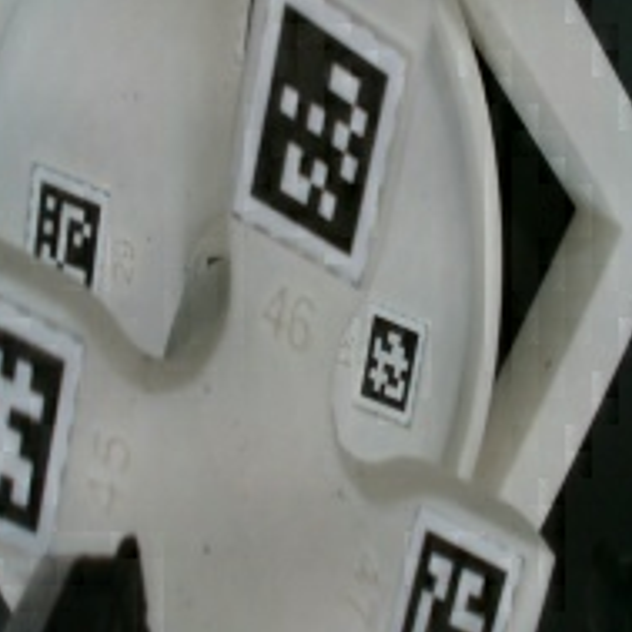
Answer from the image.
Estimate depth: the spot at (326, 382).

It's 0.098 meters away.

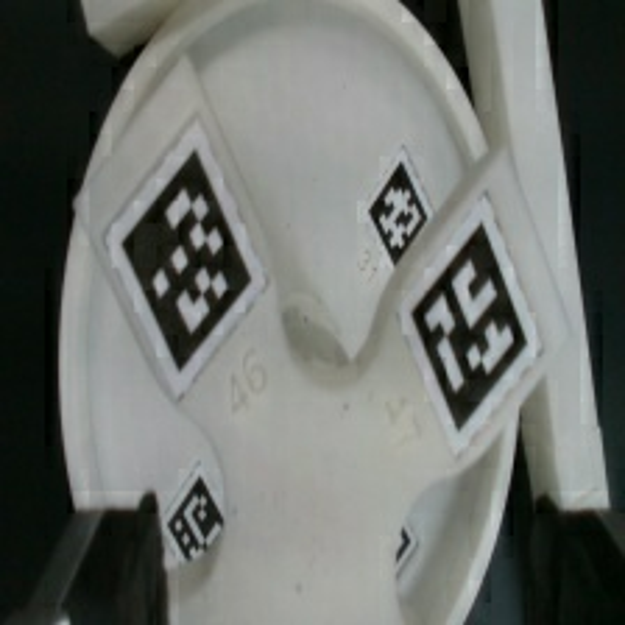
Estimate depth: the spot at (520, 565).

It's 0.227 meters away.

